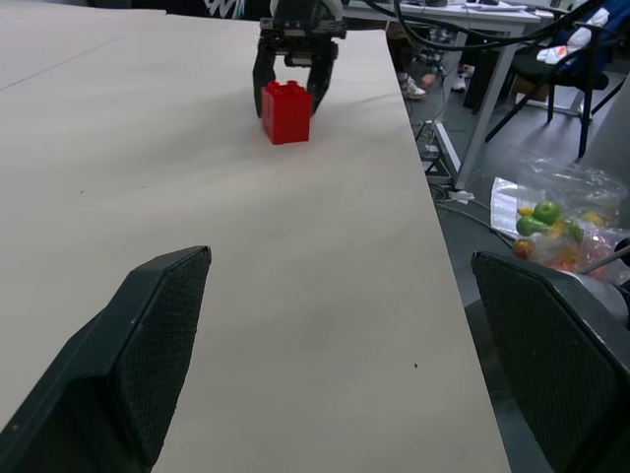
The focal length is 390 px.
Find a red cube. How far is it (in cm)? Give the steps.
Position in the image: (287, 103)
Opposite edges: (286, 84), (286, 142)
Size in pixels = 142 - 84 = 58 px
Physical size ≈ 4.6 cm
Depth = focal length · physical size / size in pixels = 390 · 4.6 / 58 = 30.9 cm
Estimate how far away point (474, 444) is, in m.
0.13
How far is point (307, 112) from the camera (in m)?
0.32
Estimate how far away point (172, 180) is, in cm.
26.0
